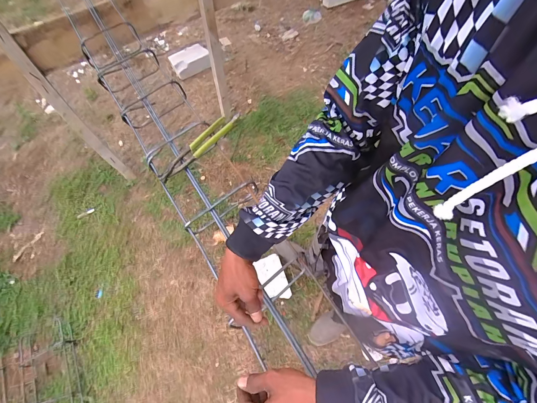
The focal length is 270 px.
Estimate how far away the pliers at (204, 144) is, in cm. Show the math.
Edges: (161, 181), (237, 113)
Physical span across the view ≈ 25.2 cm
Span in pixels = √((237 - 161)² + (181 - 113)²) = 102 px
Distance from the camera = focal length · physical span / span in pixels = 270 · 25.2 / 102 = 66.7 cm
